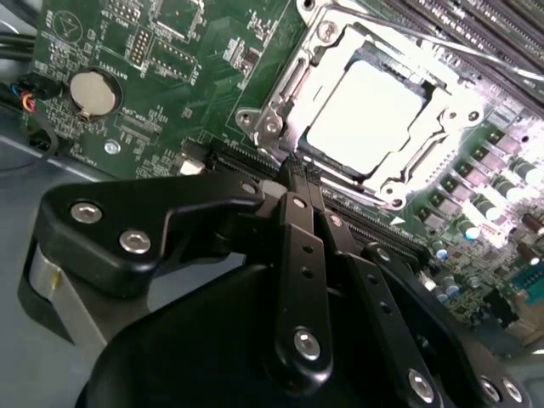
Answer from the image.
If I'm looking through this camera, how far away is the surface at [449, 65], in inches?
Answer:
5.8
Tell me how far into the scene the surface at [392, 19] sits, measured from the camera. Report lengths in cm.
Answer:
13.8
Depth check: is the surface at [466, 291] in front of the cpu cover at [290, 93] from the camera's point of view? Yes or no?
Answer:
no
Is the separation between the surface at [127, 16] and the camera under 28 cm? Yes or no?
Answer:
yes
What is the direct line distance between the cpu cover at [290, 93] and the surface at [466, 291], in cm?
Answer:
17.5
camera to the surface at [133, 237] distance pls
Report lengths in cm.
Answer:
7.2
